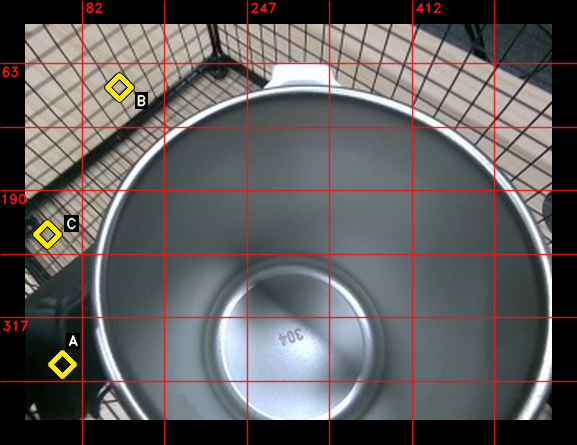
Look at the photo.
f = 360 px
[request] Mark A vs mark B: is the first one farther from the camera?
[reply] Nope.
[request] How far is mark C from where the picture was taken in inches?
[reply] 9.1 inches.
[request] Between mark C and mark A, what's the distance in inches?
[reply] 8.4 inches.
